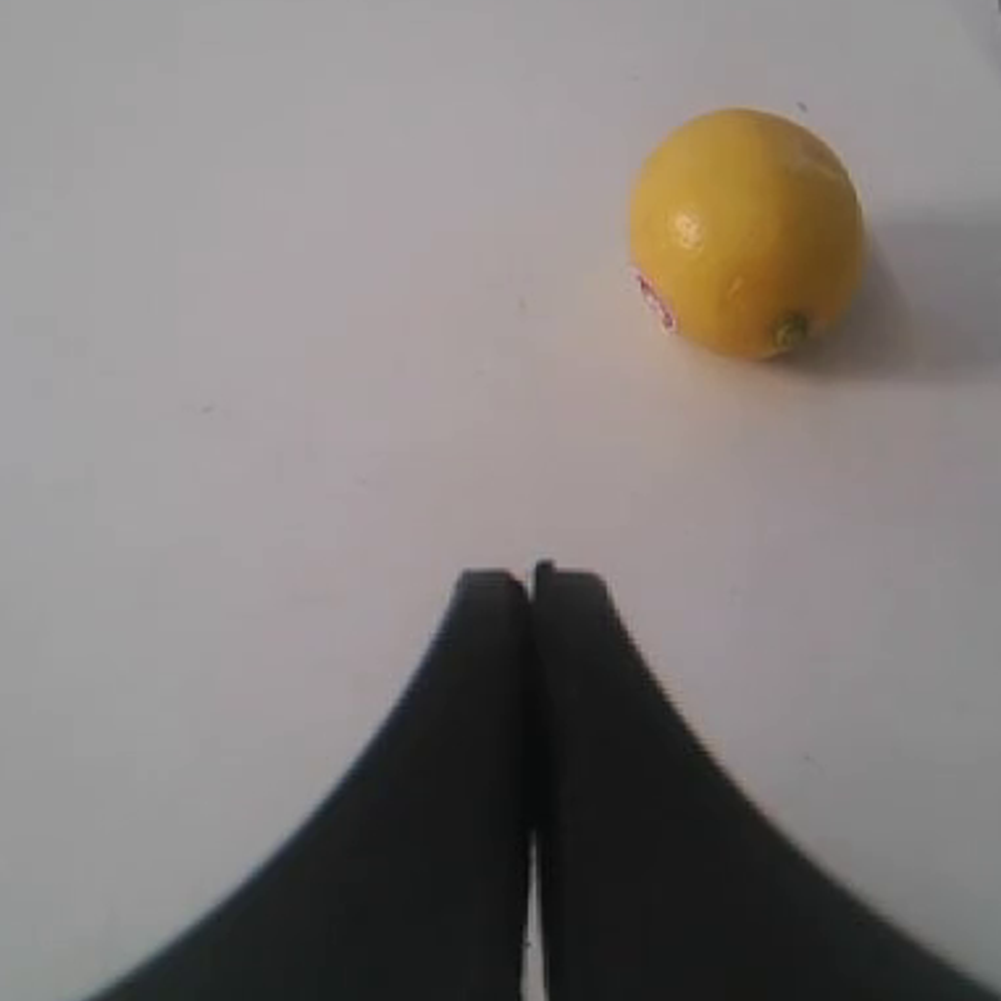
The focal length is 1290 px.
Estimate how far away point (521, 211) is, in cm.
37.4
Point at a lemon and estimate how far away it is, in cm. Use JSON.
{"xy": [750, 235], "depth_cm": 28.7}
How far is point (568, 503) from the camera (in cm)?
29.0
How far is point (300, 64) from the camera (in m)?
0.447
